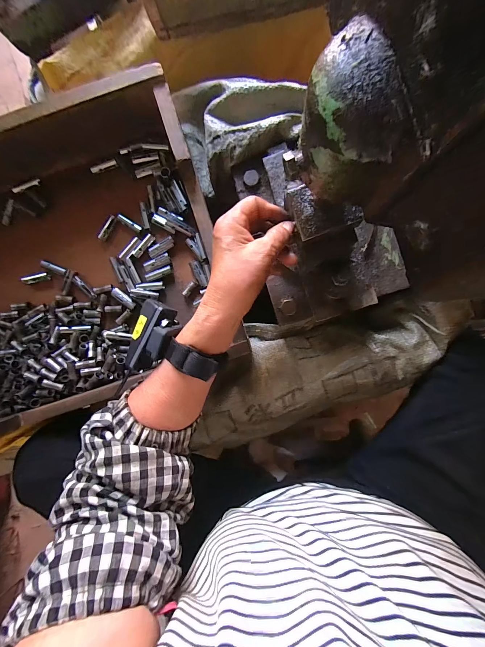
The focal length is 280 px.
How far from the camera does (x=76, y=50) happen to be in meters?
0.408

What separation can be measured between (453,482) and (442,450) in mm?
33

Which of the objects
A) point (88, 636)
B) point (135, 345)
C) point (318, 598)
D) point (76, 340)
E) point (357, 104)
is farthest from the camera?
point (76, 340)

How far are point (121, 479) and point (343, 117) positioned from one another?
29.9 centimetres

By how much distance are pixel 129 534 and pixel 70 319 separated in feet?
0.900

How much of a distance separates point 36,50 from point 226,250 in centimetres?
50.7

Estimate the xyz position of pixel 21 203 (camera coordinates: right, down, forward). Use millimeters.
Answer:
(-307, -167, 386)

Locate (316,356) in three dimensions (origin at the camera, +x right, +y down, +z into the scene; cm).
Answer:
(9.9, 4.4, 36.9)

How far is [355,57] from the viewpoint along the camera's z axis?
0.115 m

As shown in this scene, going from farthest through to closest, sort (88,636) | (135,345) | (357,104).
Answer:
(135,345)
(88,636)
(357,104)

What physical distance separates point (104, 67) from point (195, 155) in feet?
0.666

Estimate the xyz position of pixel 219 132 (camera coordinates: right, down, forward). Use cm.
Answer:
(-2.7, -23.1, 33.6)

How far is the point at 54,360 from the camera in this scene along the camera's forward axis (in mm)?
365

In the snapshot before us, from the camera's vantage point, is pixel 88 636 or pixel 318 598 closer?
pixel 88 636

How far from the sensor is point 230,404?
387 mm

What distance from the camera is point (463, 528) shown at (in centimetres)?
29.8

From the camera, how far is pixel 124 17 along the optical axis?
411mm

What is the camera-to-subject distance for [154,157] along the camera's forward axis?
1.241 ft

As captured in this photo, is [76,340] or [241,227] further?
[76,340]

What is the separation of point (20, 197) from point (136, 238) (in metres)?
0.172

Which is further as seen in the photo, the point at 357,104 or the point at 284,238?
the point at 284,238

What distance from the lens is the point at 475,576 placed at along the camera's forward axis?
0.228 m

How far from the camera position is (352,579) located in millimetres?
218
